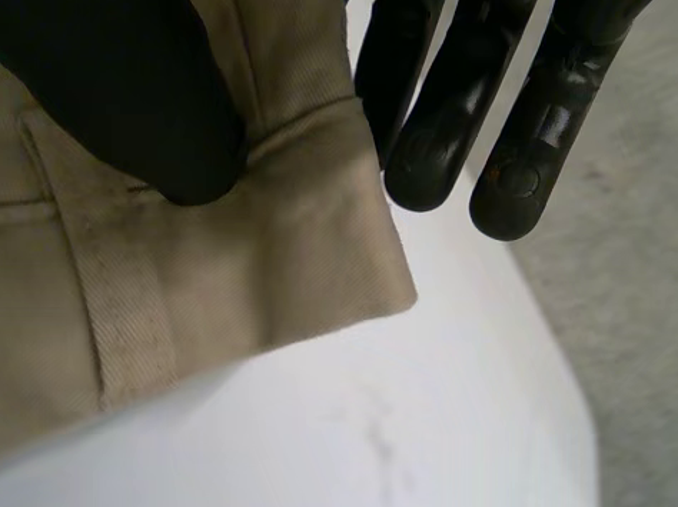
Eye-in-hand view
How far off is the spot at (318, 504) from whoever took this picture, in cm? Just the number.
19.7
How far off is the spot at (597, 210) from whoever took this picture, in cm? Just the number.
54.5
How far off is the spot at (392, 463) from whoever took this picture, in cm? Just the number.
24.4
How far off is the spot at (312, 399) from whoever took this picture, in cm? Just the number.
21.6
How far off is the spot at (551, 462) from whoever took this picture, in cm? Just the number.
41.8
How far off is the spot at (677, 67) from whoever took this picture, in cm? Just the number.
48.3
